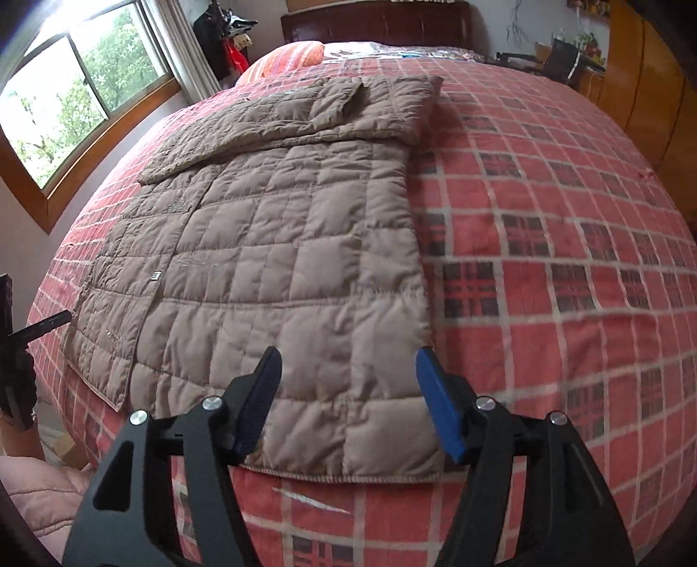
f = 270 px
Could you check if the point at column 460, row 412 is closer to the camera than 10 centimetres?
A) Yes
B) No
A
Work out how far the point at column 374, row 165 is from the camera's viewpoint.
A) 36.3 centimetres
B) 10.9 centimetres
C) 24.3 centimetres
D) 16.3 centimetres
C
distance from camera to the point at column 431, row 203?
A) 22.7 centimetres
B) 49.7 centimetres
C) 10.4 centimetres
A
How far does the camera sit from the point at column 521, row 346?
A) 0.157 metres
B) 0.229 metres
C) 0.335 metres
A
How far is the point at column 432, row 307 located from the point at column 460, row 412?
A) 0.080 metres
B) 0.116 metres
B
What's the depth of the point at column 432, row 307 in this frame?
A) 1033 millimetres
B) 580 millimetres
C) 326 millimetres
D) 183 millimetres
D
